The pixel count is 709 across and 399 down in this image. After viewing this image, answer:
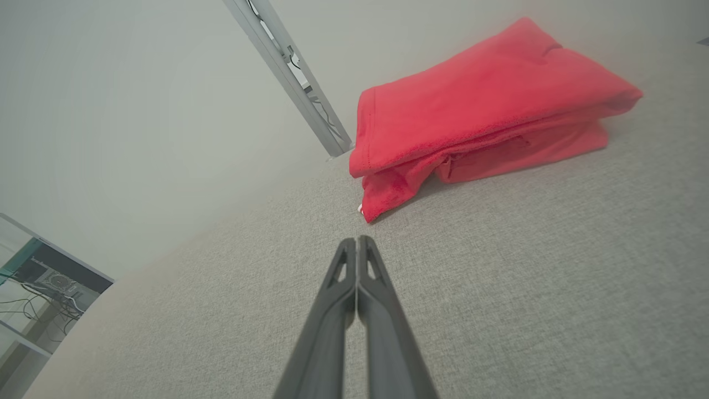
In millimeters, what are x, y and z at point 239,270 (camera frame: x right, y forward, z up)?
(-128, 303, -79)

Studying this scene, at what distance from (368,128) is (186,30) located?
1.730ft

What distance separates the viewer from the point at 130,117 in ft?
2.066

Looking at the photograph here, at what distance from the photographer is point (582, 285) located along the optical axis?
0.131 metres

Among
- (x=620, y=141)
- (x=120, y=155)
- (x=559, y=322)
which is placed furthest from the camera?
(x=120, y=155)

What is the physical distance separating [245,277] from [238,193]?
1.807 ft

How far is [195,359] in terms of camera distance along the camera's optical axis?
0.776ft

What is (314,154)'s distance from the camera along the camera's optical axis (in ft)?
2.372

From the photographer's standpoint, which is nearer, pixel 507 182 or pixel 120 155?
pixel 507 182

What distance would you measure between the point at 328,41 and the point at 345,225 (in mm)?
472

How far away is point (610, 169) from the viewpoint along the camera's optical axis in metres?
0.163

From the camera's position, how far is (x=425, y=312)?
163 millimetres

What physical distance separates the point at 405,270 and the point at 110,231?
1.004 metres

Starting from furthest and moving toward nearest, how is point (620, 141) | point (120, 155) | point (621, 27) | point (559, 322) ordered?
point (120, 155)
point (621, 27)
point (620, 141)
point (559, 322)

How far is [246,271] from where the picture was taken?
29.2cm

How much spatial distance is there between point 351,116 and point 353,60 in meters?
0.123

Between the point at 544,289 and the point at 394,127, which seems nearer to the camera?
the point at 544,289

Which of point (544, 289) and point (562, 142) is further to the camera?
point (562, 142)

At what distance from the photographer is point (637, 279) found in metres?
0.120

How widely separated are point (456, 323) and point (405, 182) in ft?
0.370

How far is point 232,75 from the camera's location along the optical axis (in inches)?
23.45

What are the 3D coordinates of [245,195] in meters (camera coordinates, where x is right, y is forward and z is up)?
(-0.310, 0.781, 0.011)

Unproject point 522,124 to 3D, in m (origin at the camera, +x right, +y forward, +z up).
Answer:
(0.115, 0.184, 0.051)
